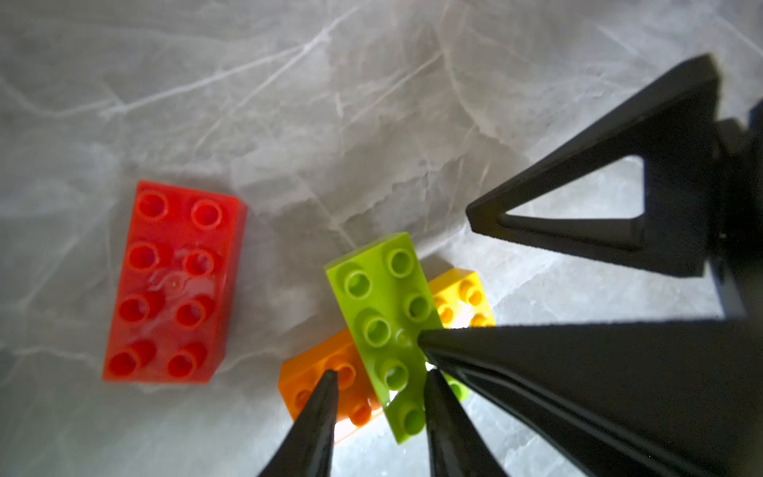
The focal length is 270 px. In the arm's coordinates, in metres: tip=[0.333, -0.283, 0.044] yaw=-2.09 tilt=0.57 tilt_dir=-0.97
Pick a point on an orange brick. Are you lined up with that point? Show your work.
Orange brick: pixel (297, 381)
Spot straight below the gripper: (380, 387)
Offset right in the picture: about -0.029 m
Offset up in the picture: about -0.002 m
Picture right, in the arm's axes = (cos(yaw), sin(yaw)) = (cos(-2.09), sin(-2.09)) = (-0.496, -0.868)
Picture up, in the arm's axes = (-sin(yaw), cos(yaw)) = (0.868, -0.496)
Move = offset right * picture right + offset up * picture up = -0.029 * (-0.496, -0.868) + (-0.002) * (0.868, -0.496) = (0.013, 0.026) m
New position = tip + move = (0.333, -0.283) + (0.013, 0.026) = (0.346, -0.257) m
Length of the move = sqrt(0.013^2 + 0.026^2) = 0.029 m
Lined up (within 0.02 m)? 0.029 >= 0.02, so no
